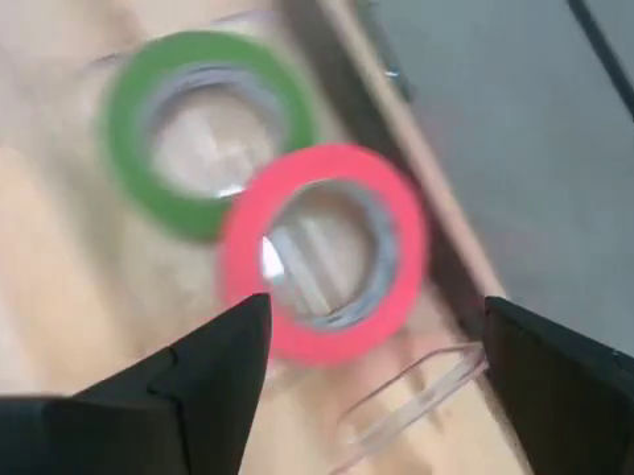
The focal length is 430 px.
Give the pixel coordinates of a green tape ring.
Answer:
(206, 132)

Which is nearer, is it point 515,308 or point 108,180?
point 515,308

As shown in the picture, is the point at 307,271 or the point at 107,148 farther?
the point at 307,271

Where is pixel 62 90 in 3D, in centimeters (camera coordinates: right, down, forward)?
(-14.8, -8.6, 25.7)

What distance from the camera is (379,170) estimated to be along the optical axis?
0.769ft

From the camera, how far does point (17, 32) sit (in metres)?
0.257

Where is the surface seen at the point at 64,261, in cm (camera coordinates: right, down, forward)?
(-14.0, 1.4, 24.3)

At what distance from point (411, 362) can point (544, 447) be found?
0.201m

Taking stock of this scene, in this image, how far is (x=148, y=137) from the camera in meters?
0.242

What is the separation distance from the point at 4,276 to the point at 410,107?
267 millimetres

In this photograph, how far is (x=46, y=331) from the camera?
0.236 meters

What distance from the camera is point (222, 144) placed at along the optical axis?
0.886ft

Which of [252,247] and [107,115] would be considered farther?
[107,115]

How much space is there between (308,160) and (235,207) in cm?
4.4

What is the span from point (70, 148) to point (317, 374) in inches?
7.71

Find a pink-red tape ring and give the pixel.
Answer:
[325,251]

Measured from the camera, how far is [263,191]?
0.709ft

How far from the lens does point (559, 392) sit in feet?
0.239

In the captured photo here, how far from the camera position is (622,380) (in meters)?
0.062
